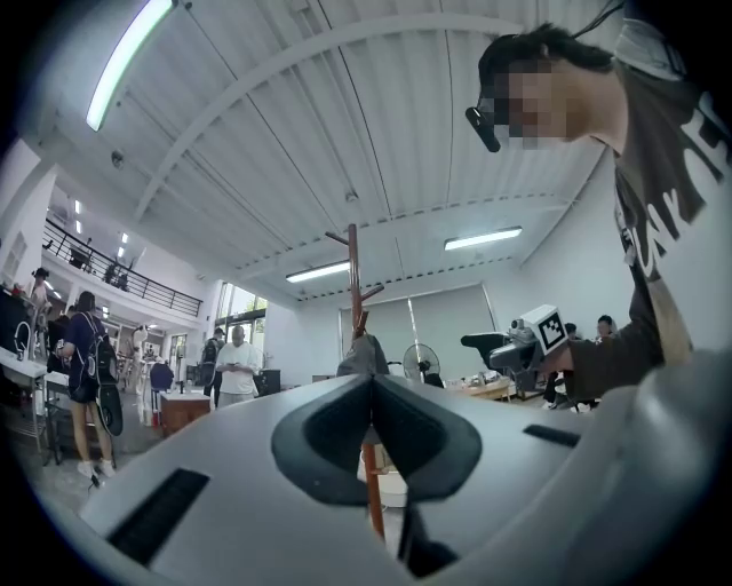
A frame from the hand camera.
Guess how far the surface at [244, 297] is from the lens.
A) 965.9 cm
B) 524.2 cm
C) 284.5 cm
B)
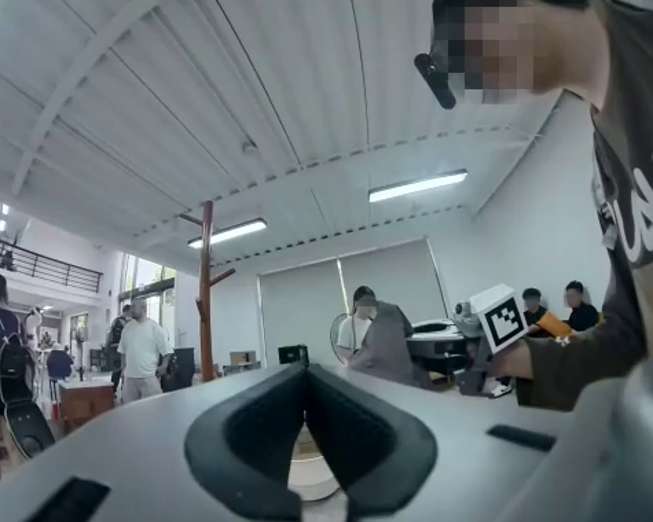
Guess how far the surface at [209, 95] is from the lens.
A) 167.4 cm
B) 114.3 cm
B)
